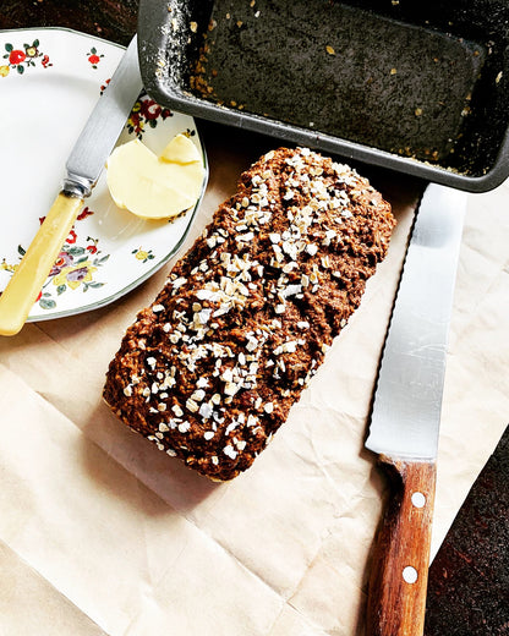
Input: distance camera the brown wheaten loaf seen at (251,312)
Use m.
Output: 0.592 m or so.
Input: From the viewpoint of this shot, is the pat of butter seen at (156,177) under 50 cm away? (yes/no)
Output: No.
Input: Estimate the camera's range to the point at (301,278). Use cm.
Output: Close to 59.6 cm.
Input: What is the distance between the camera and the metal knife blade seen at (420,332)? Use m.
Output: That's 0.653 m.
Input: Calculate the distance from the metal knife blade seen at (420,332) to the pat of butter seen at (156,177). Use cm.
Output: I'd say 20.1 cm.
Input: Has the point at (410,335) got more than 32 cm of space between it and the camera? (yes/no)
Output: Yes.
